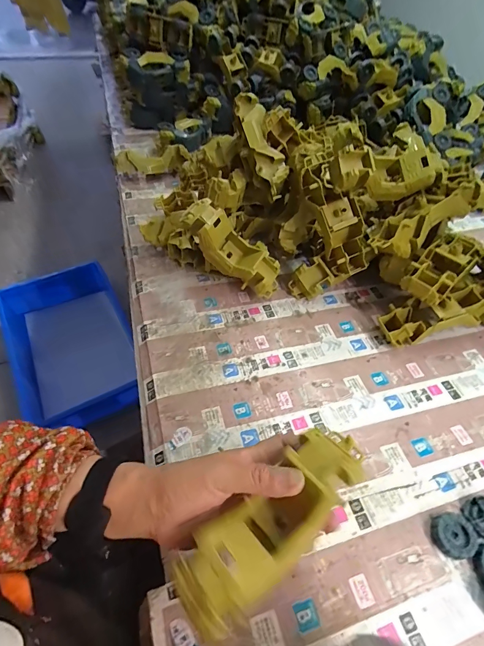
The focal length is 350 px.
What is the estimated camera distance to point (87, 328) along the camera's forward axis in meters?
1.54

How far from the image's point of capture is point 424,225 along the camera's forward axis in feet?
1.58

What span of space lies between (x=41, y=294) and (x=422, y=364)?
1.49 m

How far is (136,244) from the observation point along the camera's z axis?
2.114 ft

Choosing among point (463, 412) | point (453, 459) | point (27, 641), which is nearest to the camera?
point (27, 641)

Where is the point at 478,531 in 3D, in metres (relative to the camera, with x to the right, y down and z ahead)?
(0.235, 0.207, 0.346)

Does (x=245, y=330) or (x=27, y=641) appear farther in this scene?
(x=245, y=330)

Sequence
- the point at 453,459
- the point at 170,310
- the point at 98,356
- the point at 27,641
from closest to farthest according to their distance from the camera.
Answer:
the point at 27,641
the point at 453,459
the point at 170,310
the point at 98,356

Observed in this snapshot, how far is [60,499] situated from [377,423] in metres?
0.34

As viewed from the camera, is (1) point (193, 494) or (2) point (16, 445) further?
(2) point (16, 445)

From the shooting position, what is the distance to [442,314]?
46.9 cm

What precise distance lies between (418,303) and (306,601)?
39.7 centimetres

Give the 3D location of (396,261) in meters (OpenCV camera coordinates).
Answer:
(0.229, -0.092, 0.517)

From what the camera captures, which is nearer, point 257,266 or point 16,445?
point 16,445

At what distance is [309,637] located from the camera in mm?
295

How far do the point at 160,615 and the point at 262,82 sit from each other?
115.8 cm

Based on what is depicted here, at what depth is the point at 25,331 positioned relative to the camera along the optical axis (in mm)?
1468

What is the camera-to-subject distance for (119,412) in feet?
3.66

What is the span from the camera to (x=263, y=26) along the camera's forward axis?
1.00m

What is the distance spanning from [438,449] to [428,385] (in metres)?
0.09

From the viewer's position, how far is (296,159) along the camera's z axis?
534 mm

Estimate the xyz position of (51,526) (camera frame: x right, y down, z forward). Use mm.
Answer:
(-157, 167, 286)

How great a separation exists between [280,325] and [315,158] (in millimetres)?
249
